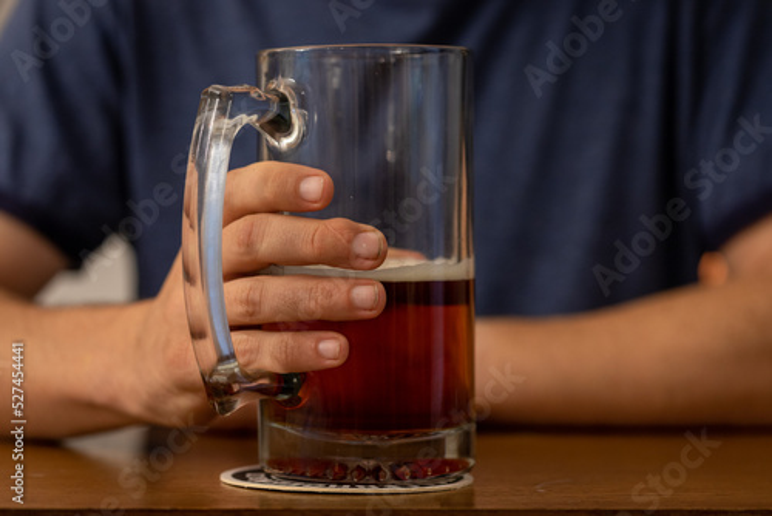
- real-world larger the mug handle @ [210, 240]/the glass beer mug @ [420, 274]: The glass beer mug
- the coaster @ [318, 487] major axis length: 0.106 meters
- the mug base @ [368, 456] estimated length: 0.088 meters
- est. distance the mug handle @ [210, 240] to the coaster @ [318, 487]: 0.110 meters
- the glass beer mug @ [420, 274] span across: 0.116 meters
